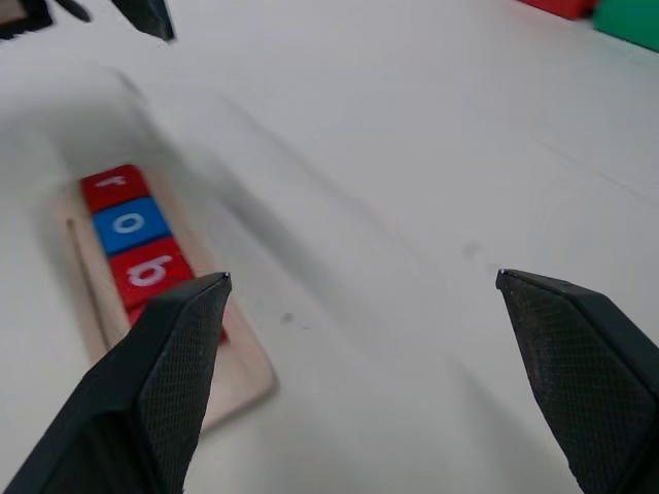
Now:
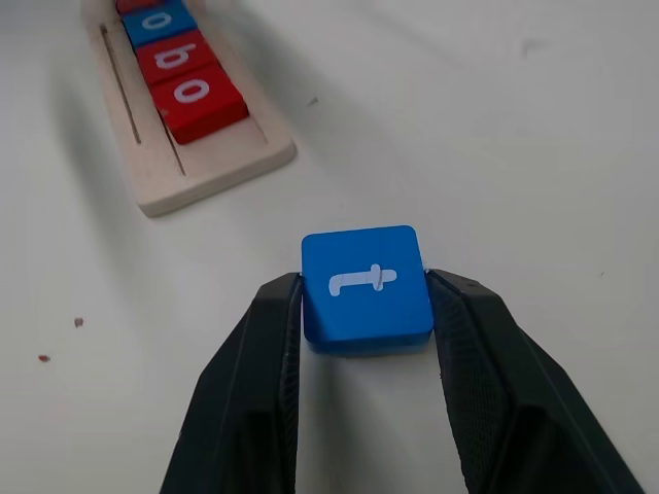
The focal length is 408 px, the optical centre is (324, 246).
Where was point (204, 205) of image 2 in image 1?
hidden
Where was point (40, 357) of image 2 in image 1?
out of view
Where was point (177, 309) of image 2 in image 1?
out of view
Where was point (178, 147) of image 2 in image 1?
hidden
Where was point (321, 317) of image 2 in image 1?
out of view
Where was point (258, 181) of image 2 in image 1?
[241, 422]
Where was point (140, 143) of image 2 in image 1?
hidden
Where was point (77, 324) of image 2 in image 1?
out of view
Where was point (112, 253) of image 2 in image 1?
out of view
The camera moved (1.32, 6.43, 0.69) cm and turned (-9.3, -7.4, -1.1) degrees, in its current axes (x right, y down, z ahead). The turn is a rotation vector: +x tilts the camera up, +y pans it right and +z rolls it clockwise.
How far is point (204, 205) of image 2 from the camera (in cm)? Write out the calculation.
Same point in image 1: hidden, so can't triangulate
Depth by eye ~ 14.9 cm
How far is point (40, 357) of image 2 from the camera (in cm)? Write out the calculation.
Same point in image 1: out of view, so can't triangulate
Depth by eye ~ 12.4 cm
